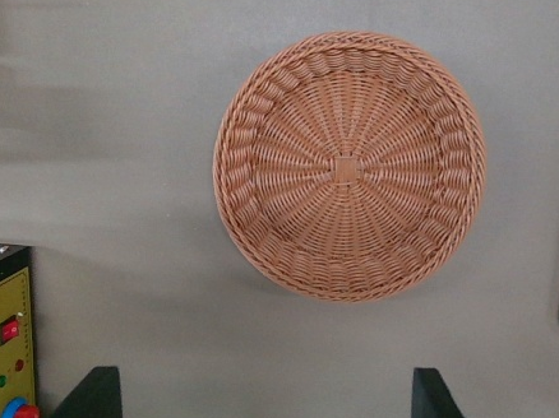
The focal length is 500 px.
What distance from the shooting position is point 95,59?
0.581 metres

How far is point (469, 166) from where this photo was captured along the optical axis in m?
0.529

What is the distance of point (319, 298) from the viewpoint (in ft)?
1.842

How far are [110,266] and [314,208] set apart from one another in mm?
267

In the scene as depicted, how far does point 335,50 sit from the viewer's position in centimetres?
51.1

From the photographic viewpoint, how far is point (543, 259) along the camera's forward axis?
0.591 m

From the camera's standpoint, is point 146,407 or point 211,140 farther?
point 146,407

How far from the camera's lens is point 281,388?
25.47 inches

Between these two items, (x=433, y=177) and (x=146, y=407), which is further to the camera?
(x=146, y=407)

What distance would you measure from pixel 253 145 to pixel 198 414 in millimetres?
368

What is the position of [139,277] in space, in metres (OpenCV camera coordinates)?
(-0.174, 0.086, 0.629)

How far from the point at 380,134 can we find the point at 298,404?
0.368 meters

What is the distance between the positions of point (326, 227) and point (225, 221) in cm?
12.0

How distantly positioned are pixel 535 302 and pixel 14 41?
0.698 meters

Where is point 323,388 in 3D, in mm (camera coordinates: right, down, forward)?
(58, 236, 643)

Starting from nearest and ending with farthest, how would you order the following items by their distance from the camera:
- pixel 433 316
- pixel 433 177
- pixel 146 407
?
pixel 433 177
pixel 433 316
pixel 146 407

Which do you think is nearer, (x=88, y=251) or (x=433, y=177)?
(x=433, y=177)

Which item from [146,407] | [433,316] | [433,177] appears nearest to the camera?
[433,177]

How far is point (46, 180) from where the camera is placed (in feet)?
2.011

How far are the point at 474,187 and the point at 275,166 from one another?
0.223m

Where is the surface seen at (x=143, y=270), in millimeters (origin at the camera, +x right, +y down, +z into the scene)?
(-169, 78, 627)

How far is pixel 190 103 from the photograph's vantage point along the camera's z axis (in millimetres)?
583

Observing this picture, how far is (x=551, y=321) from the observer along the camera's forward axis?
60.6 cm
